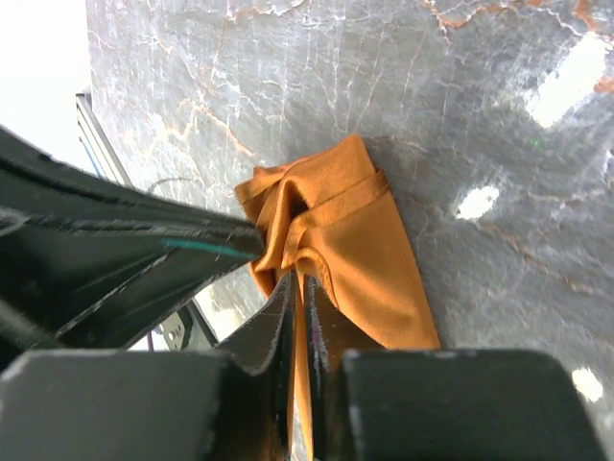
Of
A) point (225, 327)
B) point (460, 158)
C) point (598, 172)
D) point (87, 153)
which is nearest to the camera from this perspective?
point (598, 172)

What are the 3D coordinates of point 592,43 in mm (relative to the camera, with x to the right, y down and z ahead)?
(71, -46, 92)

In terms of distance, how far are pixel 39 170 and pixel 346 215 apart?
0.11 meters

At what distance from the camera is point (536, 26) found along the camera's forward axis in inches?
3.93

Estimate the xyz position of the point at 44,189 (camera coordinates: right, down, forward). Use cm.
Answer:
(-8.0, -1.3, 11.4)

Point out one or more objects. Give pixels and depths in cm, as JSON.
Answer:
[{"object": "napkin", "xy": [360, 240], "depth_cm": 14.8}]

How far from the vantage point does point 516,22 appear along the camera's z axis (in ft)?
0.34

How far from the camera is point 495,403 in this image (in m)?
0.03

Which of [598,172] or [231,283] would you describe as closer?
[598,172]

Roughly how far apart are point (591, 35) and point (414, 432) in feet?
0.35

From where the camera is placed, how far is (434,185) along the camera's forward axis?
0.442 ft

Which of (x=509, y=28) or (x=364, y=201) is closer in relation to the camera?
(x=509, y=28)

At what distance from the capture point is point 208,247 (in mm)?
146

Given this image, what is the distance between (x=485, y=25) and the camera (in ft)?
0.36

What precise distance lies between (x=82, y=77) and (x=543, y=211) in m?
0.62

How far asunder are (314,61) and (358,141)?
0.05 meters

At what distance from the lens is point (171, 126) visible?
305 mm

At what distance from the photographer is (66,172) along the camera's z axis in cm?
12.6
